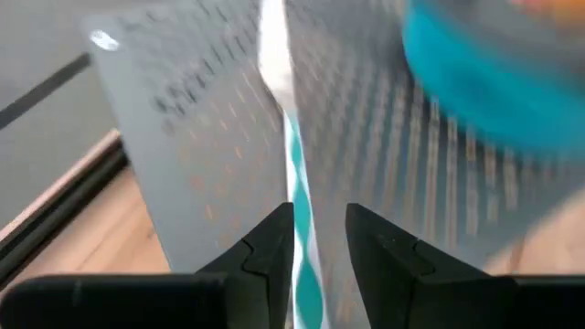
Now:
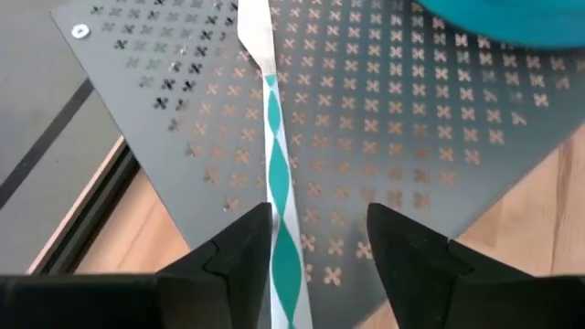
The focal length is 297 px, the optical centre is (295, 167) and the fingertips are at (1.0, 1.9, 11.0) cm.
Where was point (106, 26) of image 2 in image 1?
[137, 44]
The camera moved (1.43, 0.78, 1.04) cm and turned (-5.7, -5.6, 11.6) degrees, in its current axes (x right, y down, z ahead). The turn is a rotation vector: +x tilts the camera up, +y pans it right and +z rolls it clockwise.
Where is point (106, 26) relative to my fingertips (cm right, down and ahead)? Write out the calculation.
Match in image 1: (137, 44)
Lens distortion: small
Without the rotation = (137, 44) rotated by (5.7, 5.6, -11.6) degrees = (143, 47)
Parallax in x = 143 − 106 = 37 px
Pixels from centre = 143 − 295 = -152 px
Depth = (focal length × move right − pixels from centre × move ahead) / parallax = (297 × 1.43 − (-152) × 1.04) / 37 = (424.71 − (-158.08)) / 37 = 582.79 / 37 = 15.8 cm
Right of the camera ≈ -10.2 cm
Down from the camera ≈ -7.6 cm
From the fingertips = (right, down, depth) − fingertips = (-10.2, -7.6, 15.8) − (1.0, 1.9, 11.0) = (-11.2, -9.5, 4.8) cm
Is that point where the fingertips would close? no
